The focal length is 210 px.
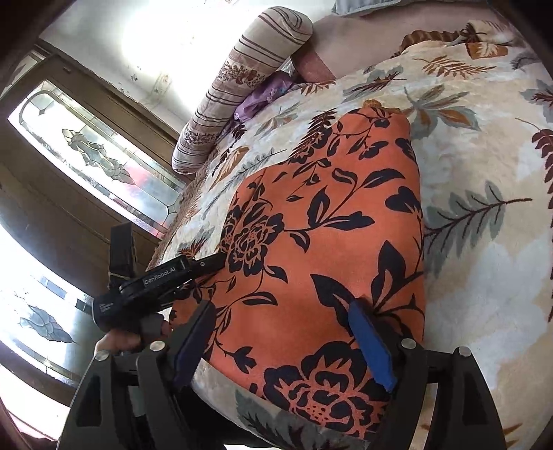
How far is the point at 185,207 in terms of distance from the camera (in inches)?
26.85

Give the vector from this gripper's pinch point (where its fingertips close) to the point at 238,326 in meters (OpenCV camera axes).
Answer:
(-0.033, 0.026, 0.021)

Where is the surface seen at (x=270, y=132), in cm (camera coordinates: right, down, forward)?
(-2.5, -28.0, 48.4)

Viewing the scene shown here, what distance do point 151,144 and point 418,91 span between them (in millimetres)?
1247

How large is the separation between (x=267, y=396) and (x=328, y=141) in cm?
23.4

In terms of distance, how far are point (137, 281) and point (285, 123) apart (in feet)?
1.50

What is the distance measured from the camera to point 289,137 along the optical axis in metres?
0.40

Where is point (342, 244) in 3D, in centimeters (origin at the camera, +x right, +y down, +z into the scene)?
(3.9, 0.0, 13.0)

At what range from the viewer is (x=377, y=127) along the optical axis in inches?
6.25

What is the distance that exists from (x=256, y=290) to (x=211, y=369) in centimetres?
14.4

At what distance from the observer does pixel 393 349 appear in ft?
0.22

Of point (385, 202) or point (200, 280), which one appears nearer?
point (385, 202)

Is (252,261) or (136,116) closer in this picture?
(252,261)

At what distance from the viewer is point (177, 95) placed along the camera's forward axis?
897mm

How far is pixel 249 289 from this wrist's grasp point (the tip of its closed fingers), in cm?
4.8

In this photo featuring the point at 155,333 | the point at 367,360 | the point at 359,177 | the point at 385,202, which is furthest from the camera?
the point at 155,333

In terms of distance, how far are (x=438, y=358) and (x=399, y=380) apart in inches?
1.01

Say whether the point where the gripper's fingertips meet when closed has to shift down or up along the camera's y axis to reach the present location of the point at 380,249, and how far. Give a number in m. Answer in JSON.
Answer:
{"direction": "up", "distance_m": 0.034}

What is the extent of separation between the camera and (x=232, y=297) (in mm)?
178

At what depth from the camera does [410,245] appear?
4.02 inches

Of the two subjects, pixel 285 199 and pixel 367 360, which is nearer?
pixel 367 360

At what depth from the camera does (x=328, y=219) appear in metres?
0.15

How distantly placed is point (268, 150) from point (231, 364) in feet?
1.38

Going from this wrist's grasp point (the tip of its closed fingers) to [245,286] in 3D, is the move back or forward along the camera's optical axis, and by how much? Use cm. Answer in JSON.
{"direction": "forward", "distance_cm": 4.6}

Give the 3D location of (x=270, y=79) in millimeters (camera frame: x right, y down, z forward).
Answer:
(-32, -498, 503)

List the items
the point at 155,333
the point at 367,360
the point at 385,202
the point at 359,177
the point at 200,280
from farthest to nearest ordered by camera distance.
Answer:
the point at 200,280
the point at 155,333
the point at 359,177
the point at 385,202
the point at 367,360

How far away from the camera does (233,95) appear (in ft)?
1.64
